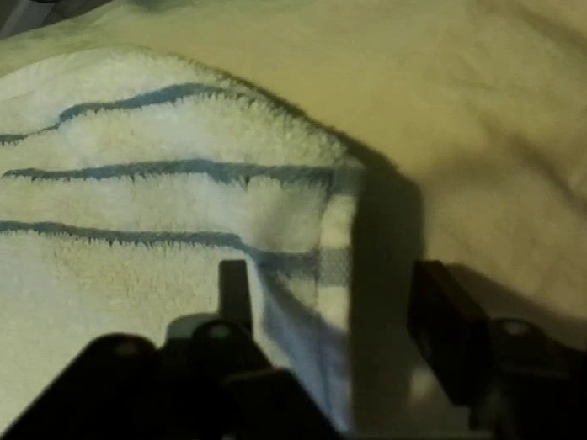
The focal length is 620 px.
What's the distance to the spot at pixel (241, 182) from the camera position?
Somewhere near 17.6 cm.
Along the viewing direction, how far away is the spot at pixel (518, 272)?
Somewhere near 18.4 cm.
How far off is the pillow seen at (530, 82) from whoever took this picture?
Maybe 19.6 cm.
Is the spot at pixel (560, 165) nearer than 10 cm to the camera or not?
No
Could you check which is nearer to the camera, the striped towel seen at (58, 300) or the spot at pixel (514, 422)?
The spot at pixel (514, 422) is closer to the camera.
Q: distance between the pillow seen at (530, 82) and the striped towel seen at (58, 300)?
About 17.3 cm, straight-line.
